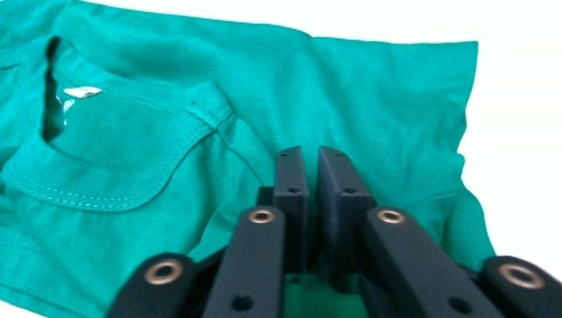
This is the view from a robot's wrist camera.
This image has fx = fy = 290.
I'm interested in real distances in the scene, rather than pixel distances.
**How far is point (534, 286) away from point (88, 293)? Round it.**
4 in

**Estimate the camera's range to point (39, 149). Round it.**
4 in

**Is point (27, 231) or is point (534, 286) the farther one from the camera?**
point (27, 231)

